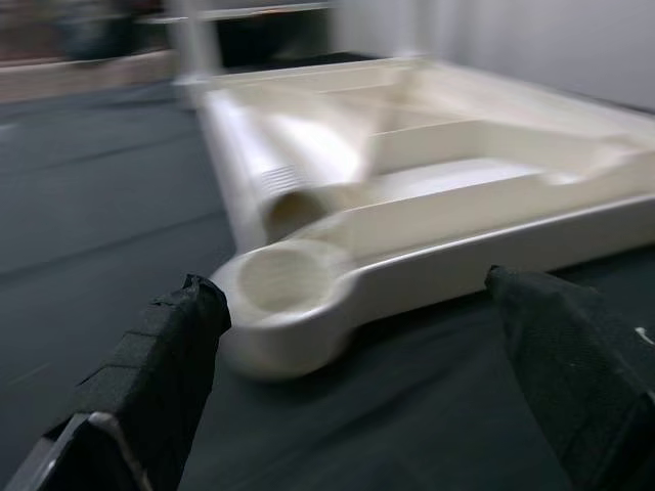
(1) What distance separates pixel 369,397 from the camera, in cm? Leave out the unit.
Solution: 18.1
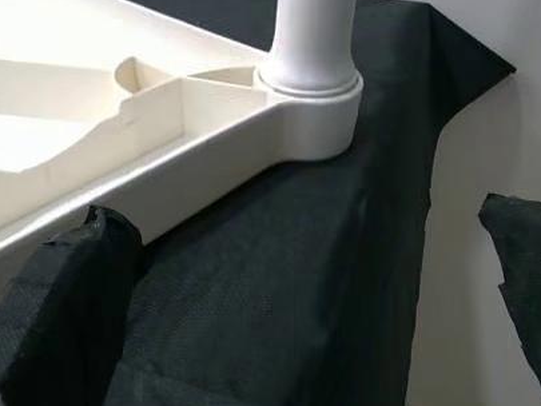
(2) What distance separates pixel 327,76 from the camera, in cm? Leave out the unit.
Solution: 27.9
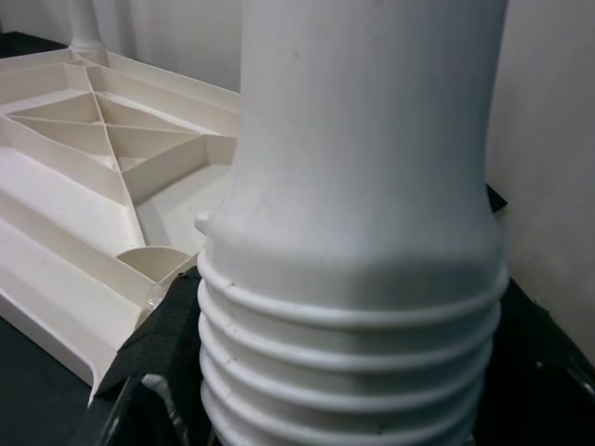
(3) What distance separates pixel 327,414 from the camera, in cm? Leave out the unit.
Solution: 5.5
